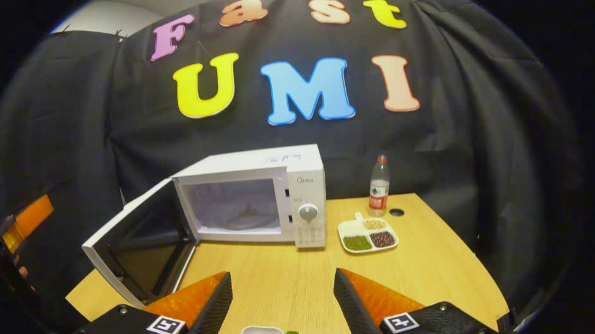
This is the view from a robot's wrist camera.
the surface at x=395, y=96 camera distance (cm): 70
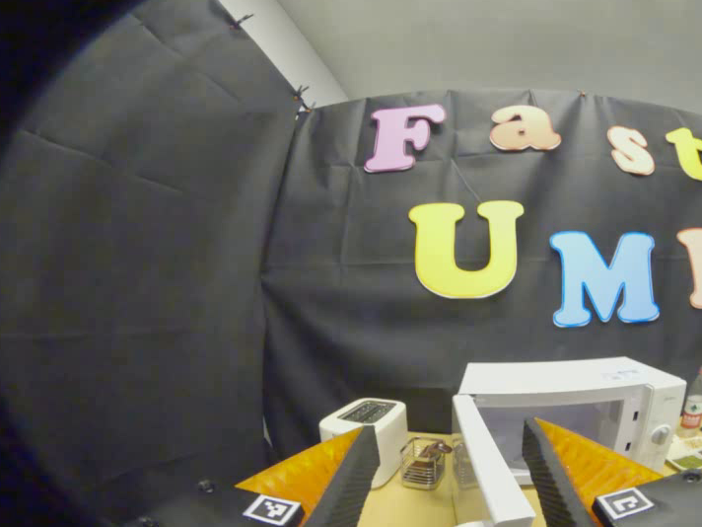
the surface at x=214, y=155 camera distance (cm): 89
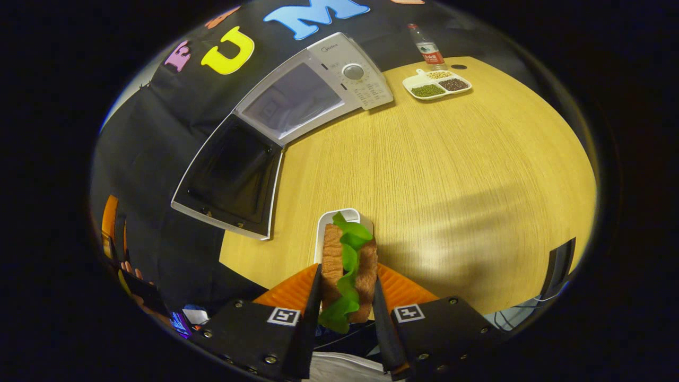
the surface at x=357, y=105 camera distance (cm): 37
